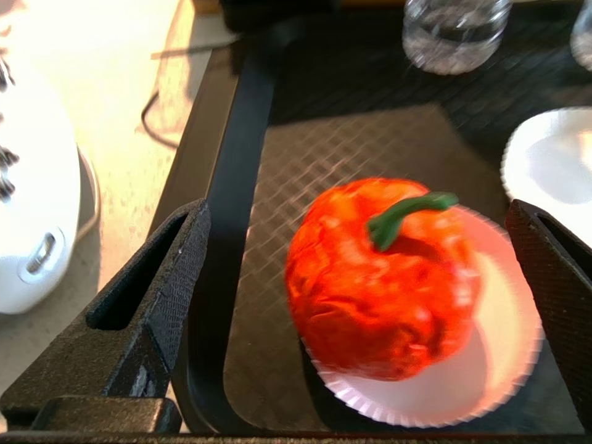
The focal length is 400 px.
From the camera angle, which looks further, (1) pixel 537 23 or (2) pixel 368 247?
(1) pixel 537 23

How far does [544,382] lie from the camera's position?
0.508ft

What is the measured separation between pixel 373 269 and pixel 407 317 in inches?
0.74

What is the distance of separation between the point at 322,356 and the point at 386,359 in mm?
25

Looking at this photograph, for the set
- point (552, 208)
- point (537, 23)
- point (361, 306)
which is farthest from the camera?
point (537, 23)

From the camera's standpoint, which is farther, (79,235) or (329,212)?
(79,235)

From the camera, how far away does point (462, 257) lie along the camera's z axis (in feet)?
0.421

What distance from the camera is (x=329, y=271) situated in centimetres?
13.2

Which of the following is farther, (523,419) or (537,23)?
(537,23)

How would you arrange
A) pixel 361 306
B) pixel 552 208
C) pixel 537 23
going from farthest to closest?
pixel 537 23, pixel 552 208, pixel 361 306

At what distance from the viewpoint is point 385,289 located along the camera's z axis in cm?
12.5

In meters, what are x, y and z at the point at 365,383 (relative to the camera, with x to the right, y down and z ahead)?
(0.028, 0.065, 0.157)

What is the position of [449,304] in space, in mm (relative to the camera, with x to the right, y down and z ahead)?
(49, 26, 122)

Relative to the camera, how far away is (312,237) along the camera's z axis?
0.466 ft

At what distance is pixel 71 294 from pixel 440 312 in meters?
0.191

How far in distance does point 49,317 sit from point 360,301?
17.4cm

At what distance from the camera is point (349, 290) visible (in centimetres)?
12.6

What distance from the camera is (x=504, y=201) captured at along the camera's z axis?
209 mm

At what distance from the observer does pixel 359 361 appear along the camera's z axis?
0.132 meters

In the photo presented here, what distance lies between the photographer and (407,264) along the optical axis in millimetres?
128

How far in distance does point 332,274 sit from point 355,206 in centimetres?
2.7

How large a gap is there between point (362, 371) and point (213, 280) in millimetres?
93

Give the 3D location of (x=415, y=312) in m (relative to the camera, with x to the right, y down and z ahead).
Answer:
(0.037, 0.028, 0.121)
